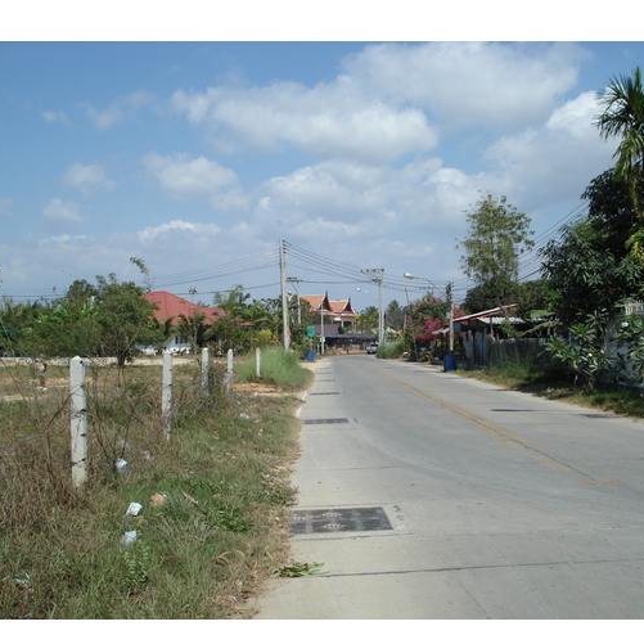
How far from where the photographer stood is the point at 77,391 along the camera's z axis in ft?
20.6

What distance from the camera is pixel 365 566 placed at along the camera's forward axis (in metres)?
5.35

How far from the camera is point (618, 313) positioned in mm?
18566

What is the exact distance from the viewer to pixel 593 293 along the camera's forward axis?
19.1 meters

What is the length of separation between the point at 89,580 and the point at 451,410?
13.1 meters

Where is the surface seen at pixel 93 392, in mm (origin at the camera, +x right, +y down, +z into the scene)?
(-2531, 784, 7276)

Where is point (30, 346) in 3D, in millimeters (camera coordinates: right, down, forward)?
(-3212, 270, 7263)

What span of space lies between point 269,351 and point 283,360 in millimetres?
763

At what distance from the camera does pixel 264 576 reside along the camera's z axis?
519cm

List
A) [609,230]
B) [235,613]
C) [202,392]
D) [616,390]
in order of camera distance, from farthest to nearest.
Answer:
[609,230], [616,390], [202,392], [235,613]

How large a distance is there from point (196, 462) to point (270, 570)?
3.29 meters

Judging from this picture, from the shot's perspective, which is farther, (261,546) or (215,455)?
(215,455)

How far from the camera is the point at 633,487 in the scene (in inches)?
298

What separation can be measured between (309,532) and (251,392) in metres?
15.1

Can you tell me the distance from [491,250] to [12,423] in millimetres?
32228

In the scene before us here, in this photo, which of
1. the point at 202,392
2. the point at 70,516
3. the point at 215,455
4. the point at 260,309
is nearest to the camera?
the point at 70,516

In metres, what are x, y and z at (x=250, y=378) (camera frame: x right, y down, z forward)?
(-2.80, 2.21, 25.48)

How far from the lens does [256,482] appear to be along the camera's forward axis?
8.00 metres

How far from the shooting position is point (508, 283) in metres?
36.2

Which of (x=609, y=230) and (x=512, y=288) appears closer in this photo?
(x=609, y=230)

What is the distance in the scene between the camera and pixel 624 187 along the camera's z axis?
20.9 m

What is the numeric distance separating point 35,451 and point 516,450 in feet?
24.1

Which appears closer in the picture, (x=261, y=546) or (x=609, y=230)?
(x=261, y=546)
